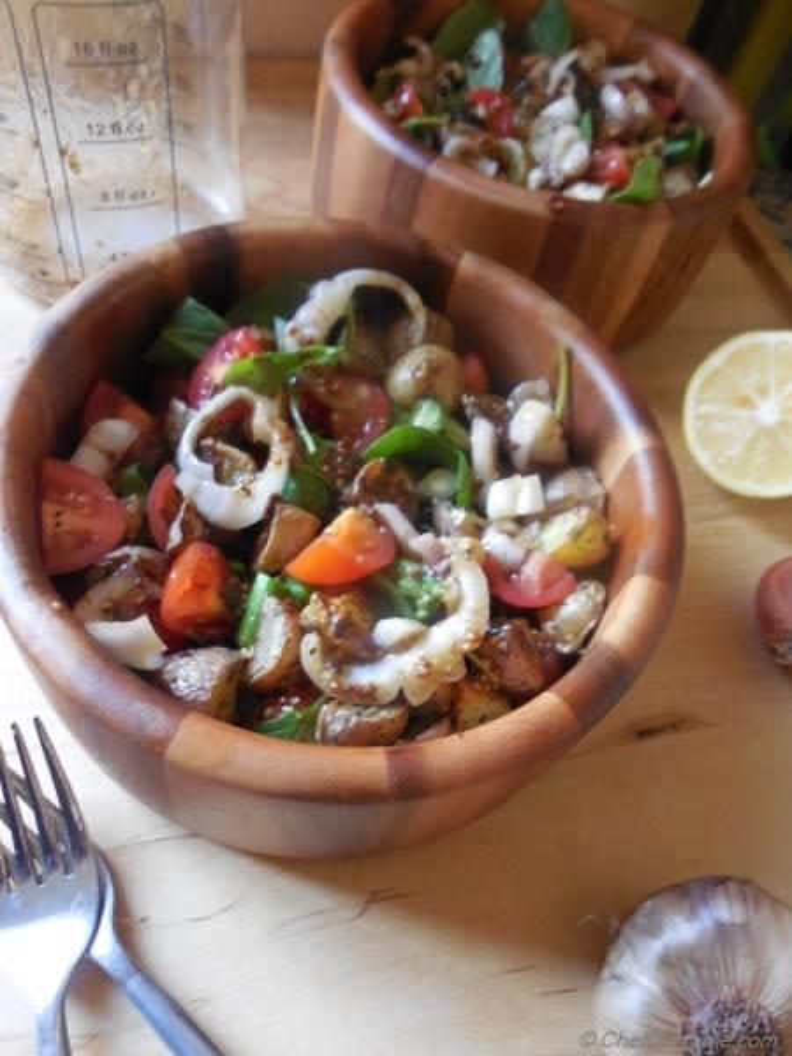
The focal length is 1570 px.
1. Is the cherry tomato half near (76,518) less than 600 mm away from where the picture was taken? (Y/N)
Y
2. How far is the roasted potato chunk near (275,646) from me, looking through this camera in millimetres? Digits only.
416
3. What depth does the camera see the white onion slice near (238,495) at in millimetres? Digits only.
444
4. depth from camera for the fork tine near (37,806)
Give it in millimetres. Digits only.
401
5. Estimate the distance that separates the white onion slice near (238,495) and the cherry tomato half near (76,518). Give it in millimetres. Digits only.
47
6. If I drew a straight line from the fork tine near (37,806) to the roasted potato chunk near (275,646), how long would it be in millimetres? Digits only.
73
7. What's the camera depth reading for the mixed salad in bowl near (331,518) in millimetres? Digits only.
459
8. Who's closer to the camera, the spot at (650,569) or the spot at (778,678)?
spot at (650,569)
